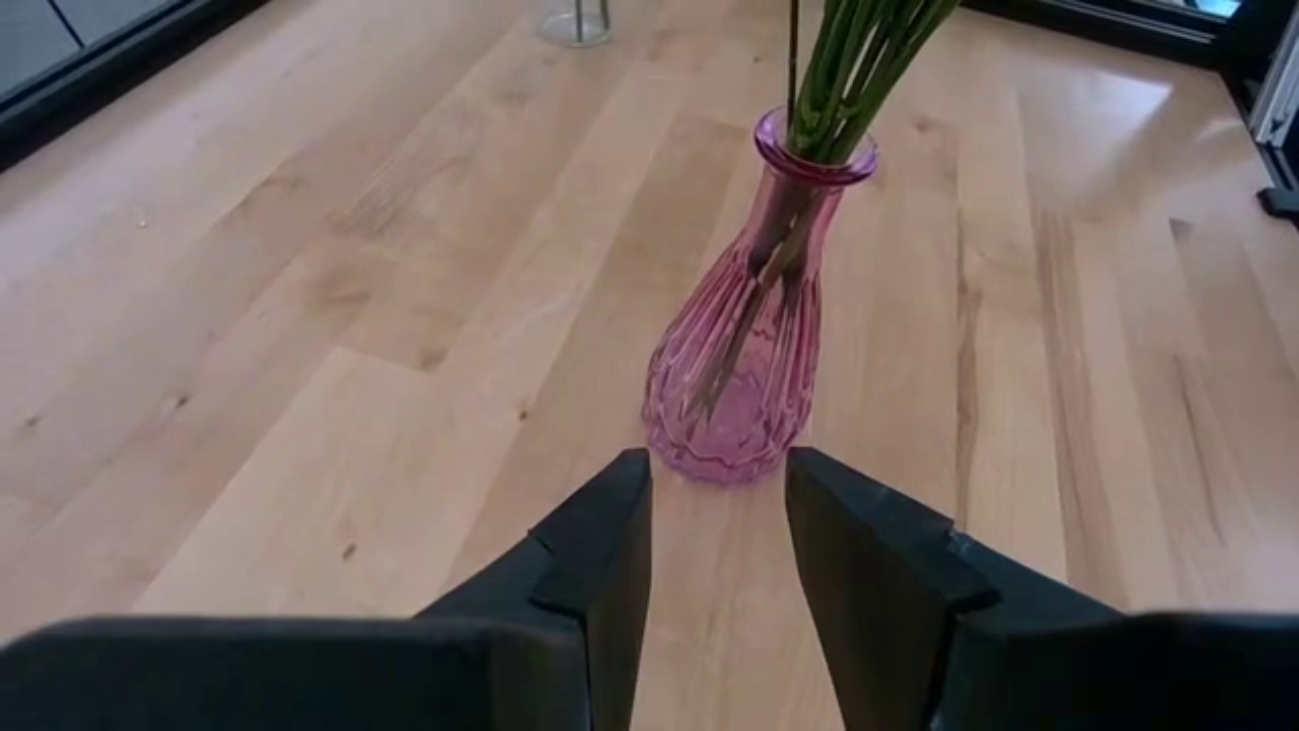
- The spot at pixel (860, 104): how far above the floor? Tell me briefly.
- It's 16.8 centimeters up.
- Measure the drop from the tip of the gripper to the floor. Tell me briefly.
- The drop is 15.2 centimeters.
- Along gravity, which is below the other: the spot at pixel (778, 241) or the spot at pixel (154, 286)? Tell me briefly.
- The spot at pixel (154, 286) is lower.
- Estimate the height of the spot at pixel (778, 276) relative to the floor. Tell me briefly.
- It's 10.6 centimeters up.
